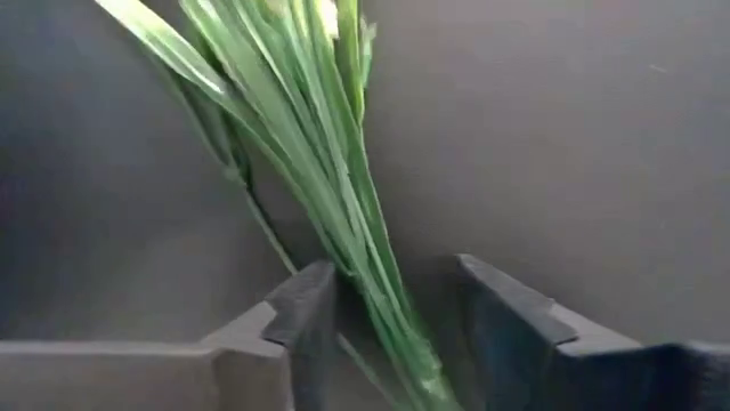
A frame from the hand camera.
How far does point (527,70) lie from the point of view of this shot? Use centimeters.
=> I'd estimate 11.2 centimeters.
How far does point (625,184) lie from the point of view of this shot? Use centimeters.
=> I'd estimate 11.0 centimeters.
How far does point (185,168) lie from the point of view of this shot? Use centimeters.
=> I'd estimate 11.1 centimeters.
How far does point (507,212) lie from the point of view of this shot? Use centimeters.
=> I'd estimate 11.2 centimeters.
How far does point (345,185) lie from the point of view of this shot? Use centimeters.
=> I'd estimate 9.4 centimeters.
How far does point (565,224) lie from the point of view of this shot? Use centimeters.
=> I'd estimate 11.1 centimeters.
